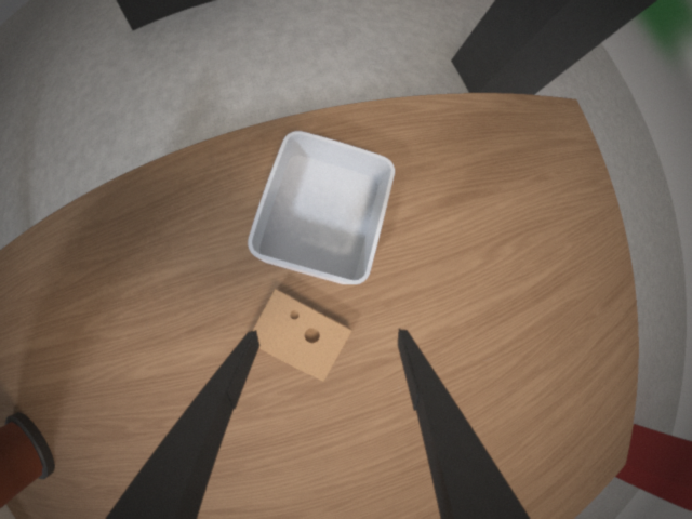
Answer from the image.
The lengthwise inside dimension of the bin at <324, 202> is 90 millimeters.
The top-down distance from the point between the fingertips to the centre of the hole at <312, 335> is 13 millimeters.
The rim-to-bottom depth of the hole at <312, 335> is 8 millimeters.
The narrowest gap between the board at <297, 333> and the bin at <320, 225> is 17 millimeters.
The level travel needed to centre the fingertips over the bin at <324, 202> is 79 millimeters.
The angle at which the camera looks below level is 80 degrees.
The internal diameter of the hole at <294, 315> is 7 millimeters.
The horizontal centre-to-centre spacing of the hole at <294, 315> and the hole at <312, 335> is 20 millimeters.
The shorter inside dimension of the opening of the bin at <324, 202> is 78 millimeters.
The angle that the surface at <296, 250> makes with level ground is 0 degrees.
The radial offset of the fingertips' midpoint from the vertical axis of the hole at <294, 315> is 17 millimeters.
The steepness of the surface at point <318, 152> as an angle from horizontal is 90 degrees.
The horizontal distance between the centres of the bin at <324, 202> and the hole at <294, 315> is 79 millimeters.
